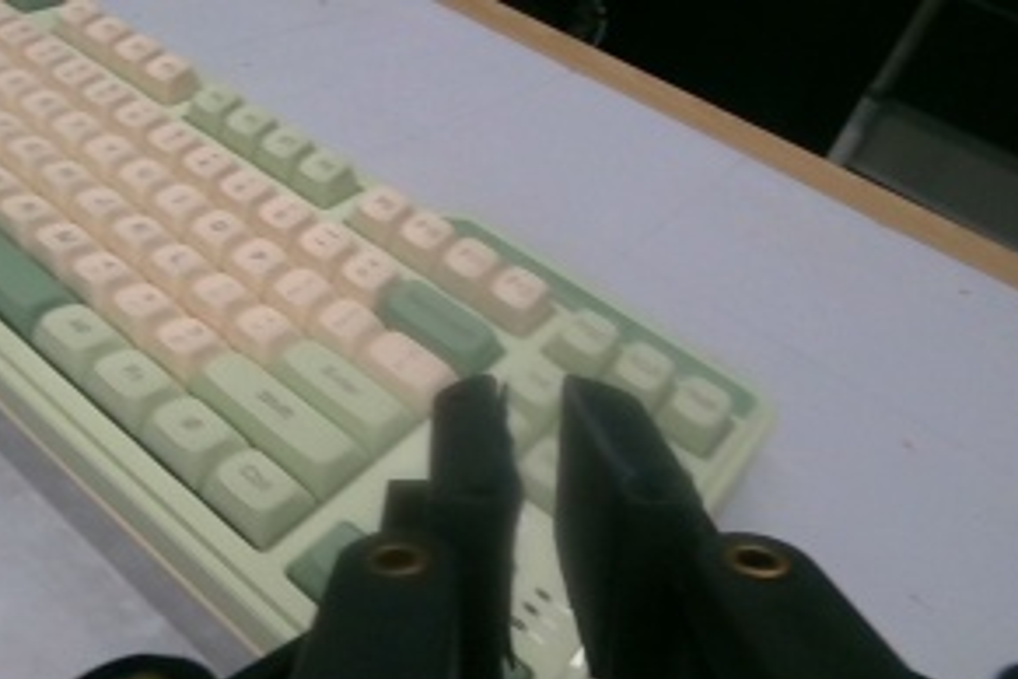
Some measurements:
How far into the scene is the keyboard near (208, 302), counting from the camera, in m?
0.22 m

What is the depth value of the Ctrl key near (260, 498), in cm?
18 cm

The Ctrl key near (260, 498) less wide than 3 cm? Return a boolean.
True

